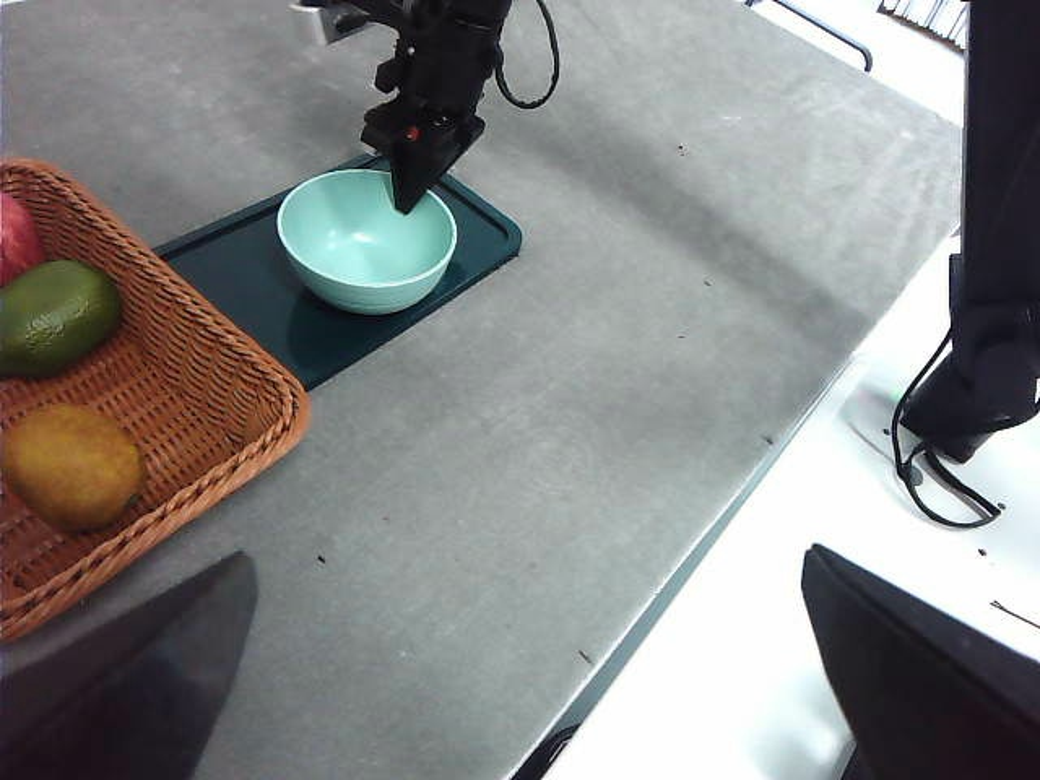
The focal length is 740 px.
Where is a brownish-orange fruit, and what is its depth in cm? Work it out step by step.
Pixel: (69, 468)
Edges: (26, 417), (122, 513)
Apparent size = sqrt((122 - 26)**2 + (513 - 417)**2) = 136 px
Physical size ~ 6.8 cm
Distance = focal length * physical size / apparent size = 740 * 6.8 / 136 = 37.0 cm
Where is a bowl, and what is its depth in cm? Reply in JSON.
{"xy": [366, 246], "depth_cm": 56.3}
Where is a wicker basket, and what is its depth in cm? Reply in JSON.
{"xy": [212, 407], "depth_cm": 44.4}
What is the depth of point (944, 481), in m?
0.532
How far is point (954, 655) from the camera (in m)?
0.085
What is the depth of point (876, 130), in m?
0.850
